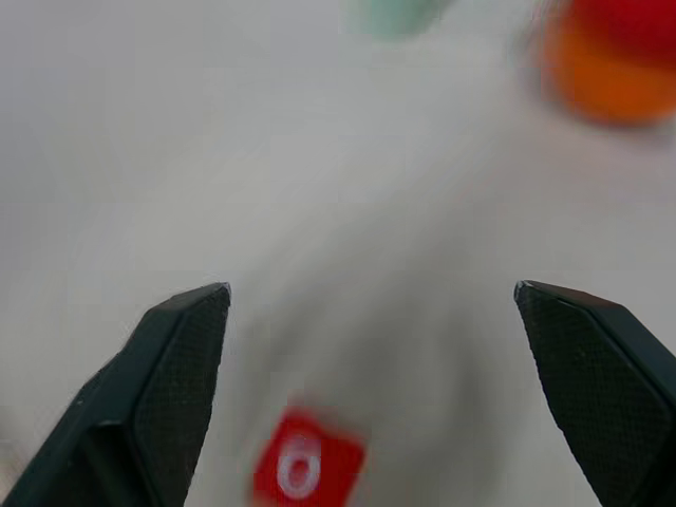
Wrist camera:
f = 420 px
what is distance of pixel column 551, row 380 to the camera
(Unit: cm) around 8.7 cm
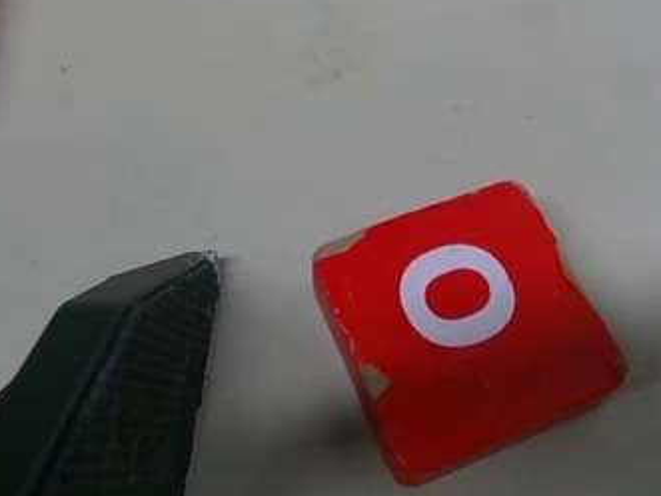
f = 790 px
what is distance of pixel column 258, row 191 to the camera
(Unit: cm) around 10.7 cm
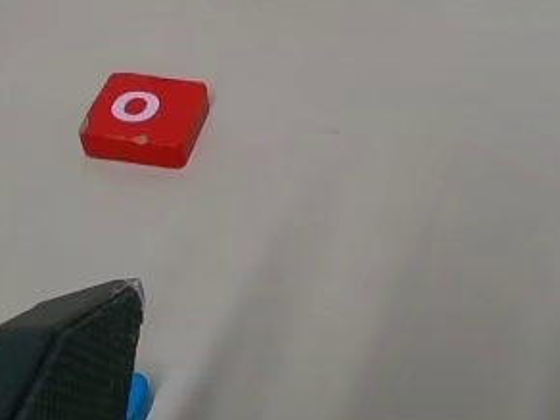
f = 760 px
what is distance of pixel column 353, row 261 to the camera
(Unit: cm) around 18.6 cm
